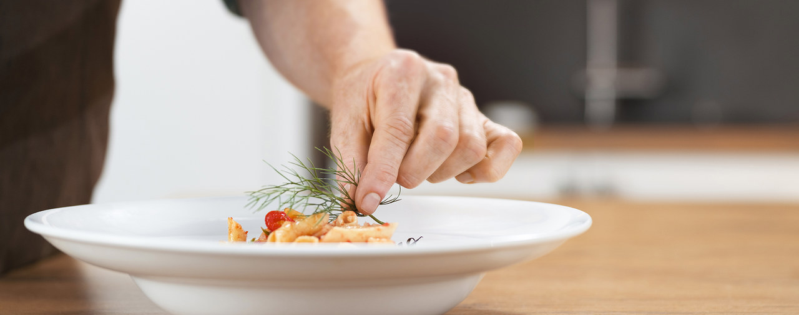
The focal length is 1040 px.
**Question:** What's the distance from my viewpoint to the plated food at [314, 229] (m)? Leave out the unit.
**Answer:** 0.551

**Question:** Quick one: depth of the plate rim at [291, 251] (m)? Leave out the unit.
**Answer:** 0.427

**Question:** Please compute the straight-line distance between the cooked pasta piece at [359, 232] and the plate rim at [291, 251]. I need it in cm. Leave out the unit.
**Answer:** 10.2

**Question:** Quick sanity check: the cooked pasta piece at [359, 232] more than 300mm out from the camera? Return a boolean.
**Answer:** True

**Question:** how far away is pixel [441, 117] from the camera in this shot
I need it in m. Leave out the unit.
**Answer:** 0.626

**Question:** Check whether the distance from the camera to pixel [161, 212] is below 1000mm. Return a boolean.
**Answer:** True

